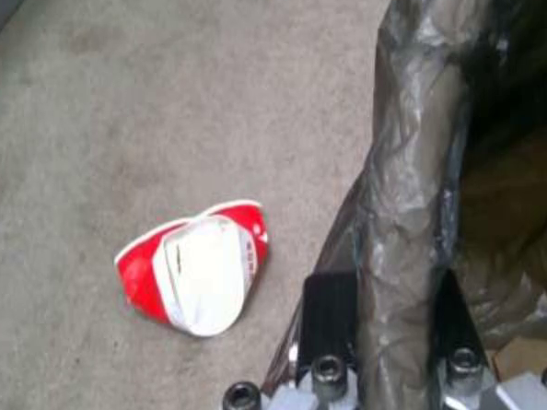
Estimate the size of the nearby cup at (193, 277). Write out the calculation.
True span ≈ 14.4 cm
Opposite edges: (128, 300), (267, 252)
Apparent span = √((267 − 128)² + (300 − 252)²) = 147 px
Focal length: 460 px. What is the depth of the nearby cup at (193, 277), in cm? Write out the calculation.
Distance from the camera = focal length × true span ÷ apparent span = 460 × 14.4 ÷ 147 = 45.1 cm
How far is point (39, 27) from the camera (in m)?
0.728
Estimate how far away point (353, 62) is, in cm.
72.5
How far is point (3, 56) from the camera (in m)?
0.684
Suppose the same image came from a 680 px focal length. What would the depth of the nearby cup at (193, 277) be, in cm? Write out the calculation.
Distance from the camera = focal length × true span ÷ apparent span = 680 × 14.4 ÷ 147 = 66.6 cm
